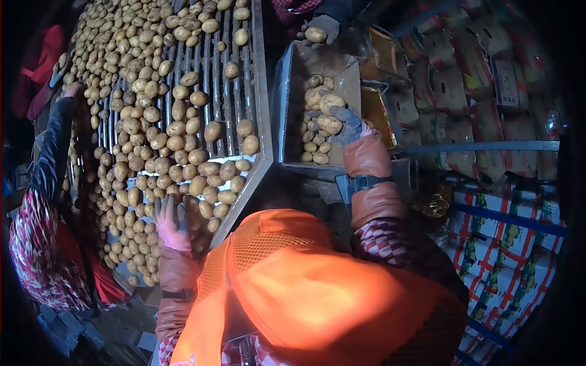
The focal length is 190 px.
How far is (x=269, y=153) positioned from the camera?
0.481m

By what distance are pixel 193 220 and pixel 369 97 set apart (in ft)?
3.547

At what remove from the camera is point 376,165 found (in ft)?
1.170

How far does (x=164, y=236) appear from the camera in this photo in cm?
36.6

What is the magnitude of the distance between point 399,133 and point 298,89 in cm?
107.9

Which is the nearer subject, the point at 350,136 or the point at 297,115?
the point at 350,136

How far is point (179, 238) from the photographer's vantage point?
1.224 feet

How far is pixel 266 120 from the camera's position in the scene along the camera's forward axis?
470 millimetres

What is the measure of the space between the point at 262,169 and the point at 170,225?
0.274m

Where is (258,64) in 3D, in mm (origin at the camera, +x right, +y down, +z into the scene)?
(-77, -307, 444)

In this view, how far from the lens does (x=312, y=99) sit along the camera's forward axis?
407 millimetres

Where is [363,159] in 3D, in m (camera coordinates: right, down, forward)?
(0.160, -0.036, 0.368)

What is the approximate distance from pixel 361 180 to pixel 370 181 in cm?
2.2

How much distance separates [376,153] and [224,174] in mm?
370

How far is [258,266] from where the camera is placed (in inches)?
8.92

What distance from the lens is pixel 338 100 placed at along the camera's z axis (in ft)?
1.165

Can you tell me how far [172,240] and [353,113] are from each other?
50.0cm

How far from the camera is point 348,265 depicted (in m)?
0.172

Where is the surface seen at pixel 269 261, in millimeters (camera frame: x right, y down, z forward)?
(-22, 111, 229)
